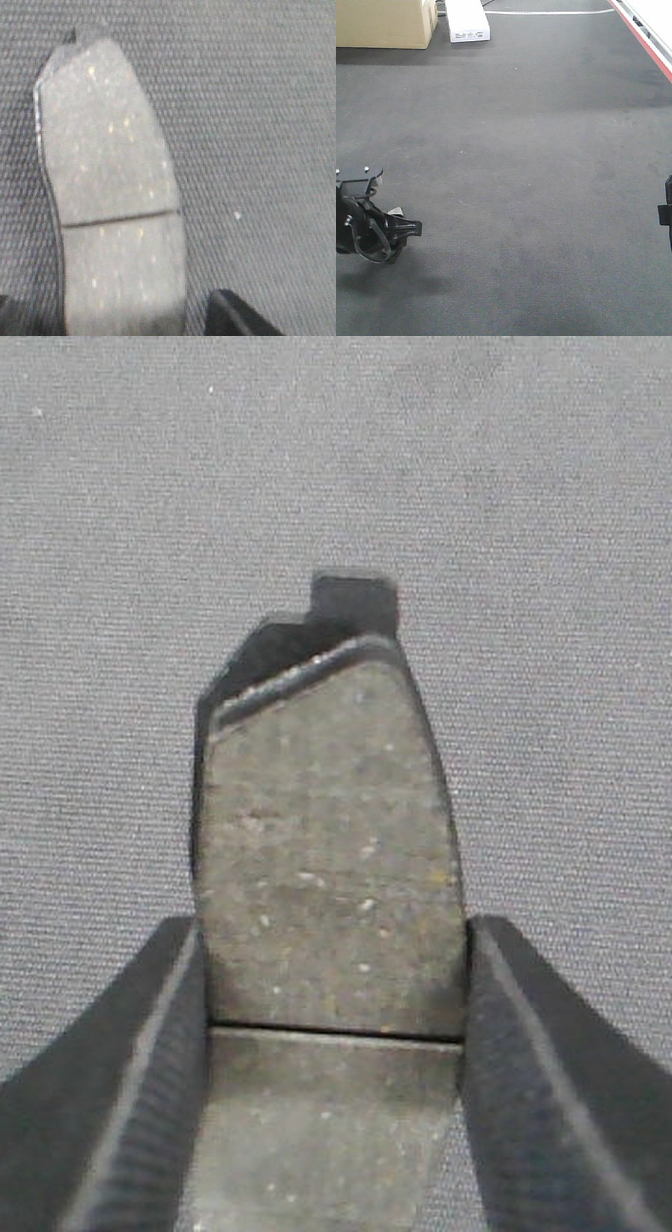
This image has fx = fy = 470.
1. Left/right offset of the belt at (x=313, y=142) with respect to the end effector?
2.8 inches to the right
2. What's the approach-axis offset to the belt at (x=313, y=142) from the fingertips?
around 2.3 inches
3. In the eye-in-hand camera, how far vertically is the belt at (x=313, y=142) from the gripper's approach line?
1.3 inches up
